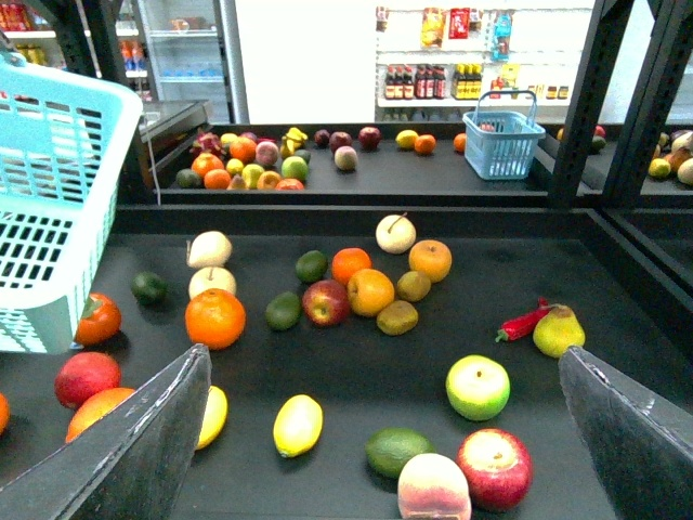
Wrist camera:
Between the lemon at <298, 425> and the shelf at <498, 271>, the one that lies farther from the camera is the shelf.
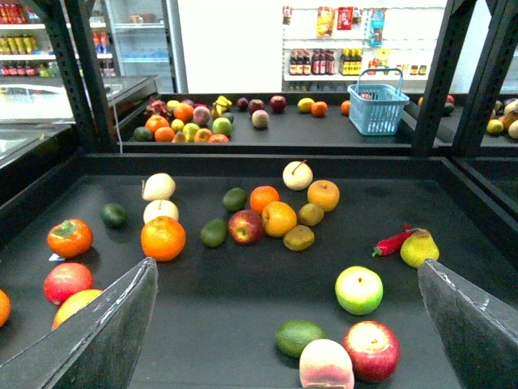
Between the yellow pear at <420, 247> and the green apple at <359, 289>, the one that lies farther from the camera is the yellow pear.
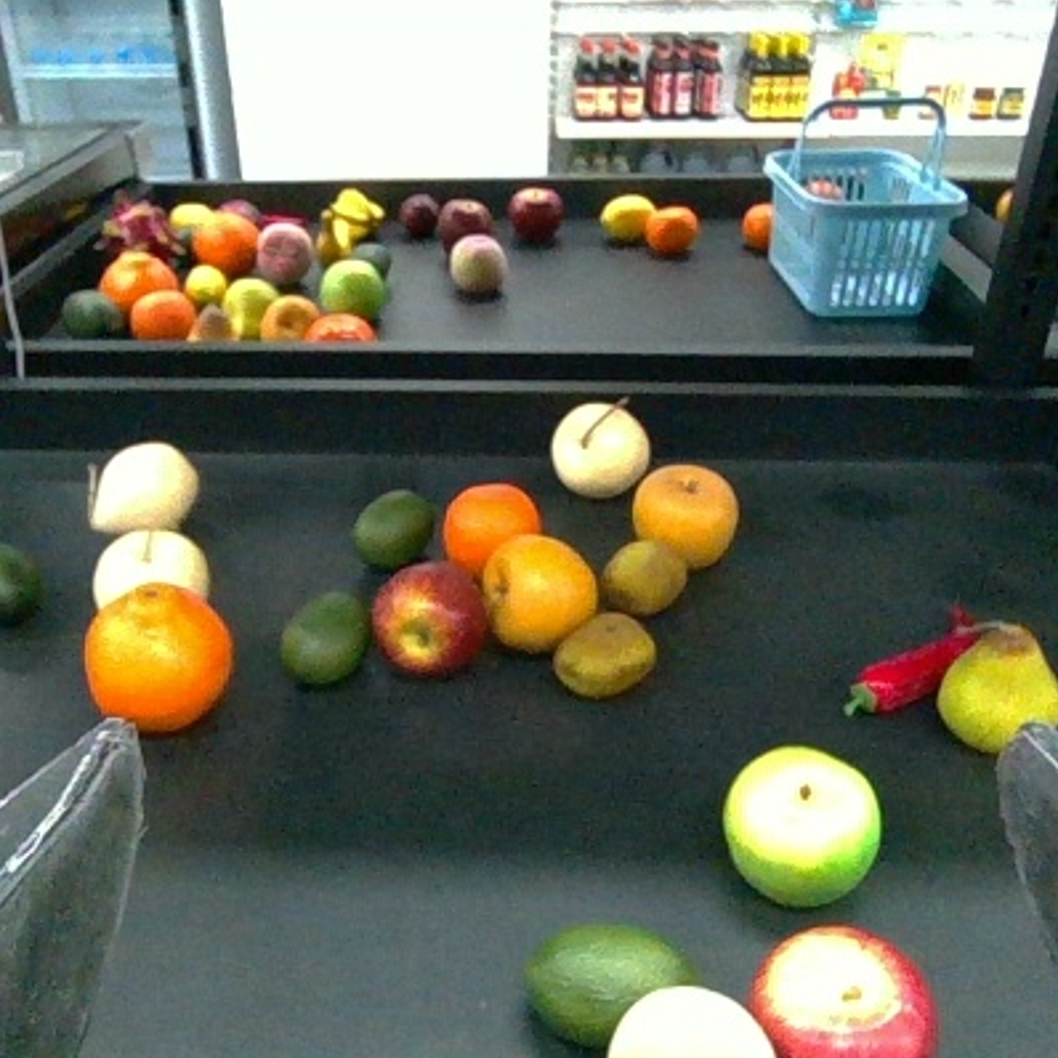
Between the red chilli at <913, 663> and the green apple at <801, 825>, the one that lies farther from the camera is the red chilli.
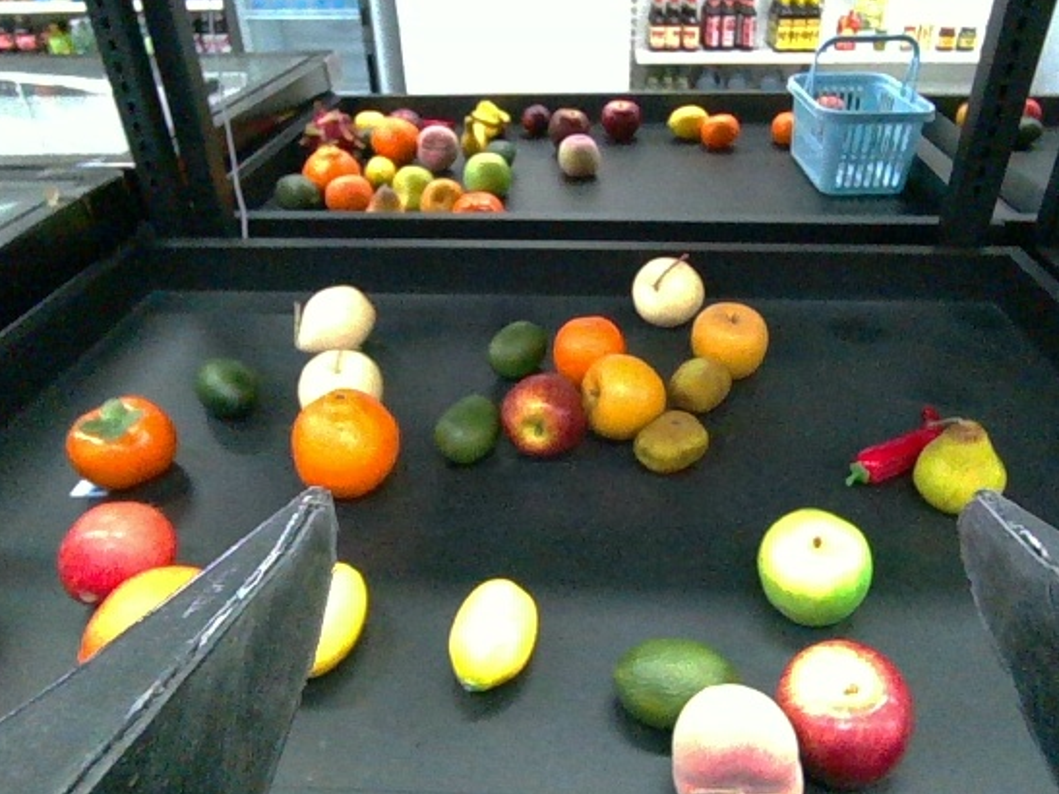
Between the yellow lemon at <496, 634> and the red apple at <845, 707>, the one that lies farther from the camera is the yellow lemon.
